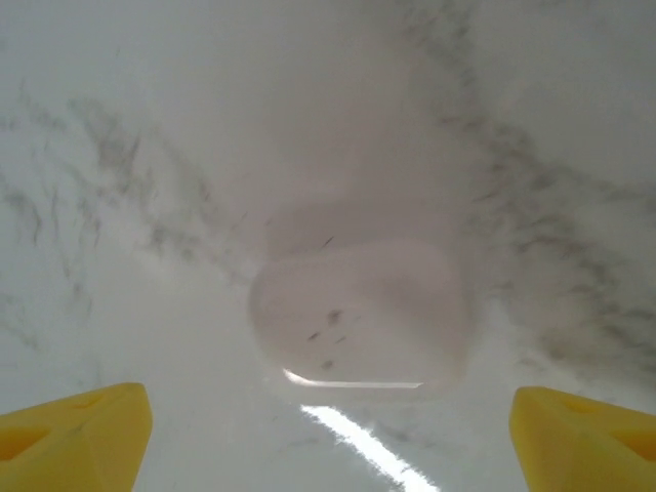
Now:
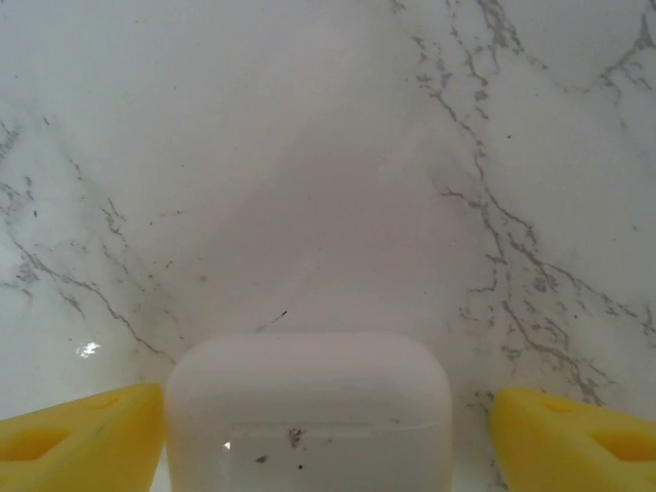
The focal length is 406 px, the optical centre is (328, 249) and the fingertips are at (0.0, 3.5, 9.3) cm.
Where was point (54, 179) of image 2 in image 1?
[164, 167]
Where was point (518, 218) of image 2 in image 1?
[511, 129]
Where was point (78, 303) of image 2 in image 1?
[190, 252]
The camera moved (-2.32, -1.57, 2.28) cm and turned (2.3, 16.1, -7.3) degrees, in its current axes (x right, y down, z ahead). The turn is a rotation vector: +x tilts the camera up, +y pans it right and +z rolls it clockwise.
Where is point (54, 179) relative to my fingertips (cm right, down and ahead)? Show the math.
Same point in image 1: (164, 167)
Lens distortion: small
Without the rotation = (164, 167) rotated by (-2.3, -16.1, 7.3) degrees = (26, 140)
Disparity in y = 140 − 179 = -39 px
Pixels from centre = 140 − 249 = -109 px
Depth = (focal length × move down − pixels from centre × move ahead) / disparity = (406 × (-1.57) − (-109) × 2.28) / (-39) = (-637.42 − (-248.52)) / (-39) = -388.9 / (-39) = 10.0 cm
Right of the camera = (x − centre x) × depth / focal length = (54 − 328) × 10.0 / 406 = -6.7 cm
Down from the camera = (y − centre y) × depth / focal length = (179 − 249) × 10.0 / 406 = -1.7 cm
Offset = (right, down, depth) − fingertips = (-6.7, -1.7, 10.0) − (0.0, 3.5, 9.3) = (-6.7, -5.2, 0.7) cm
Between the fingers? no
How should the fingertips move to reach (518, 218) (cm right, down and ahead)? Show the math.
Same point in image 1: (511, 129)
Lens distortion: small
Without the rotation = (511, 129) rotated by (-2.3, -16.1, 7.3) degrees = (397, 171)
Disparity in x = 397 − 518 = -121 px
Pixels from centre = 397 − 328 = 69 px
Depth = (focal length × move right − pixels from centre × move ahead) / disparity = (406 × (-2.32) − 69 × 2.28) / (-121) = (-941.92 − 157.32) / (-121) = -1099.24 / (-121) = 9.1 cm
Right of the camera = (x − centre x) × depth / focal length = (518 − 328) × 9.1 / 406 = 4.3 cm
Down from the camera = (y − centre y) × depth / focal length = (218 − 249) × 9.1 / 406 = -0.7 cm
Offset = (right, down, depth) − fingertips = (4.3, -0.7, 9.1) − (0.0, 3.5, 9.3) = (4.3, -4.2, -0.2) cm
Between the fingers? no
